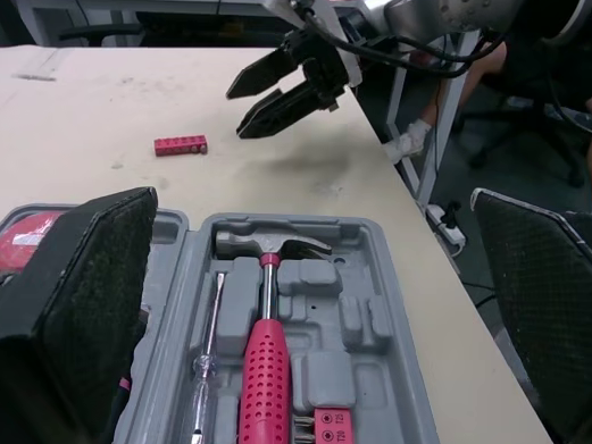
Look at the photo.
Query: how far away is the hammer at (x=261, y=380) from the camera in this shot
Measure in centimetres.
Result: 20.4
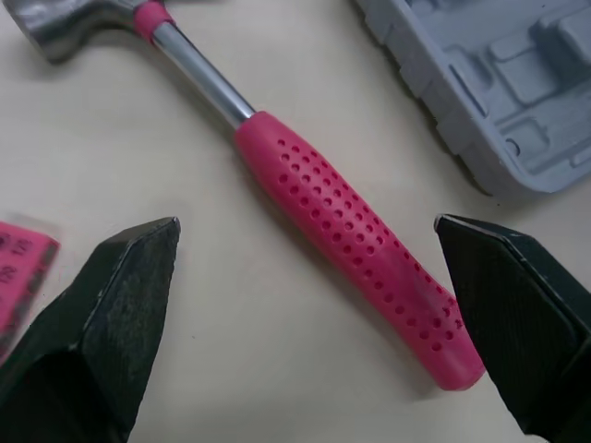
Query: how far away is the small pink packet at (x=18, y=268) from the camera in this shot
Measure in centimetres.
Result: 10.0
